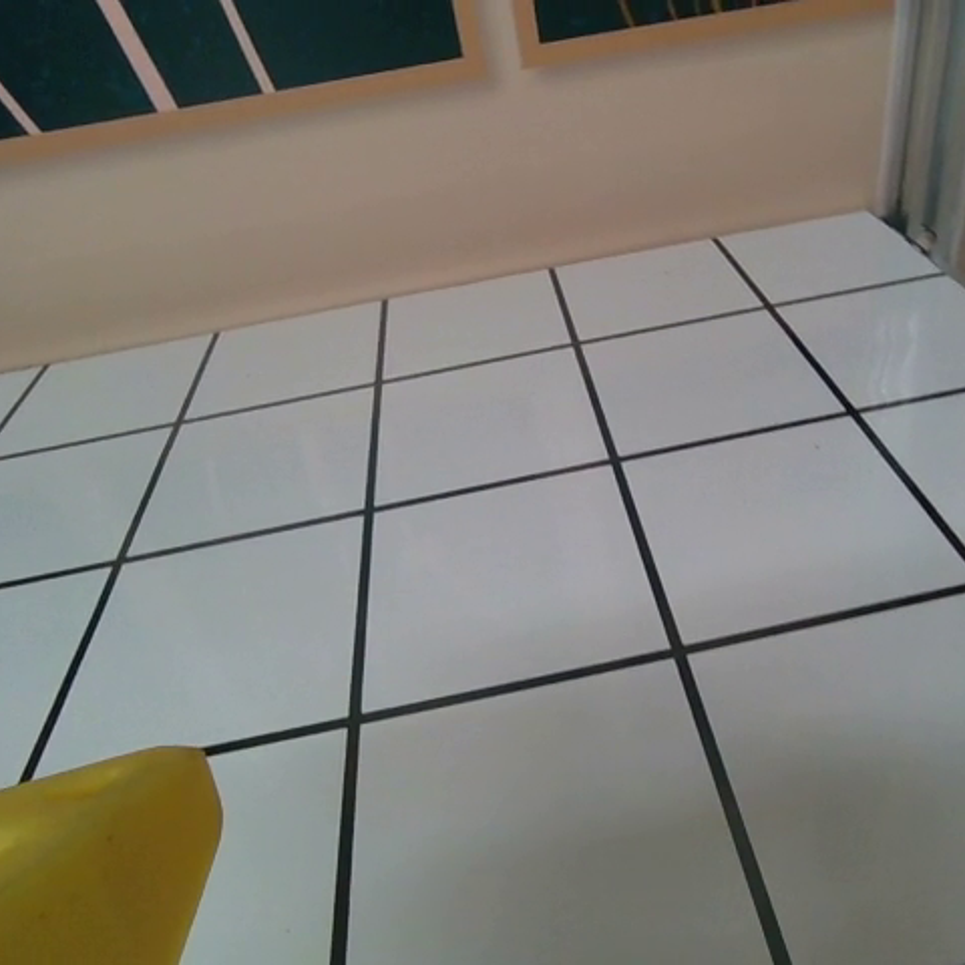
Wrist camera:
1. left shift needed to align gripper with the white tile at 539,825? True or false?
True
2. What's the approach-axis offset to the white tile at 539,825 from the fingertips (m)? Leave out the unit.
0.077
3. Which one, up or down in the camera frame, makes the tool point straight at the white tile at 539,825?
down
